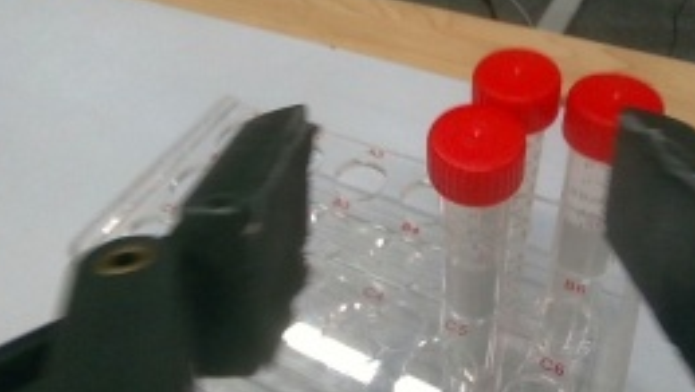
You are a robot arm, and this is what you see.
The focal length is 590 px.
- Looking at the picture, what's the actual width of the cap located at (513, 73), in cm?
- ~2.0 centimetres
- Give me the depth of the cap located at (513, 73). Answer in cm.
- ~13.6 centimetres
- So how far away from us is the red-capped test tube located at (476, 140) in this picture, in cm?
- ~12.1 centimetres
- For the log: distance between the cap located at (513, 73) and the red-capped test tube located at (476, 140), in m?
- ~0.024 metres
